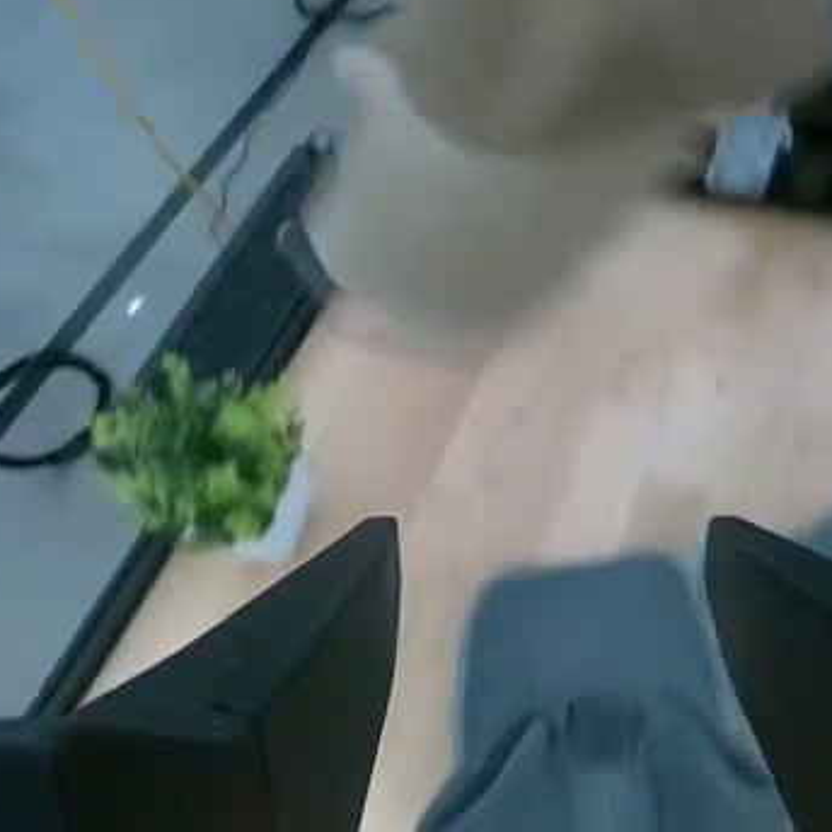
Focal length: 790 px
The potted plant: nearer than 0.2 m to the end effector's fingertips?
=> no
